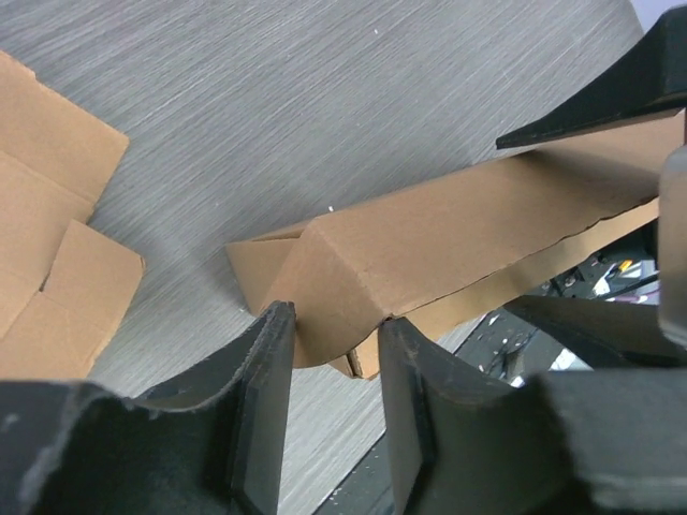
Need to know the nearer one: point column 474, row 233 or point column 380, row 108.
Answer:
Point column 474, row 233.
Need to know the nearer one: point column 300, row 264 or point column 400, row 147.
Answer:
Point column 300, row 264.
Need to know the nearer one: point column 355, row 118 or point column 219, row 314.
Answer:
Point column 219, row 314.
